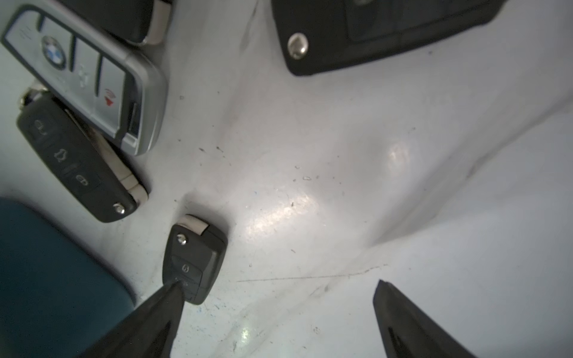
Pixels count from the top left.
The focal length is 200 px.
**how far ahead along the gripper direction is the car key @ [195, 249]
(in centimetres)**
1.8

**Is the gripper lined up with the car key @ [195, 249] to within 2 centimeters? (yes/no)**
no

